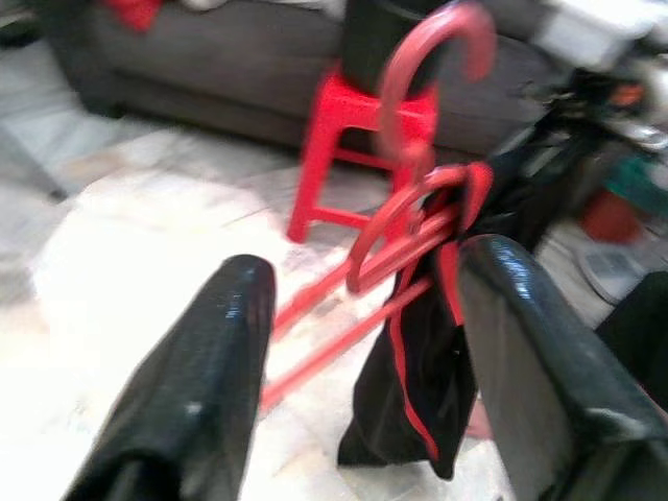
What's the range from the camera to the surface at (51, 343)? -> 0.865 meters.
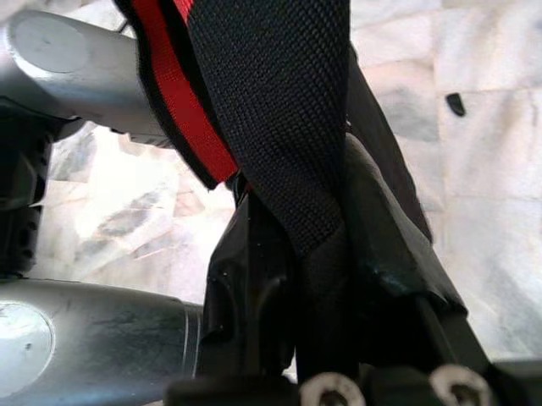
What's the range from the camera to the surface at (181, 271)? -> 0.960 meters.
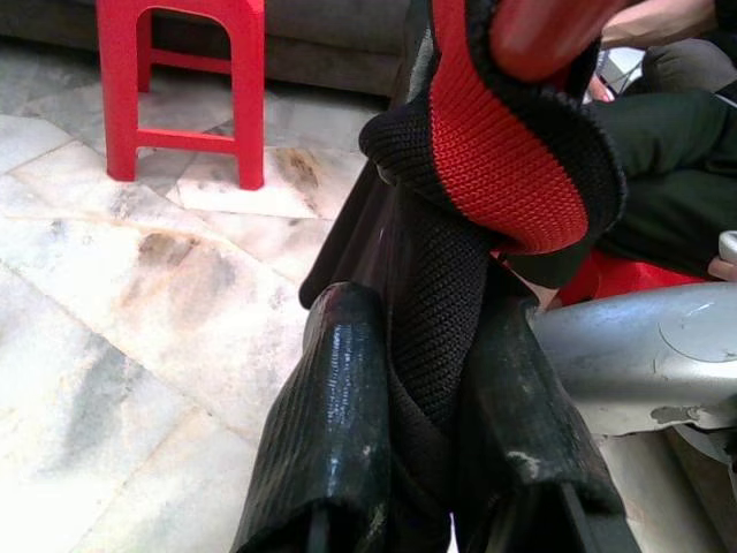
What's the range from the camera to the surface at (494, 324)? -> 0.069 meters.
